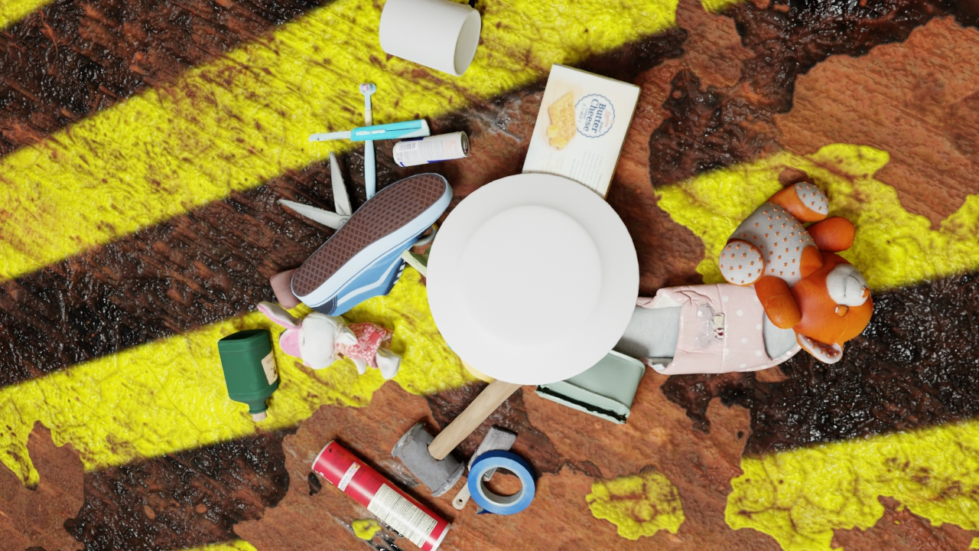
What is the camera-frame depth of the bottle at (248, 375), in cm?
103.5
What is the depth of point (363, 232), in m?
0.936
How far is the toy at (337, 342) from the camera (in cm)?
96.4
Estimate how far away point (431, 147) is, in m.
0.877
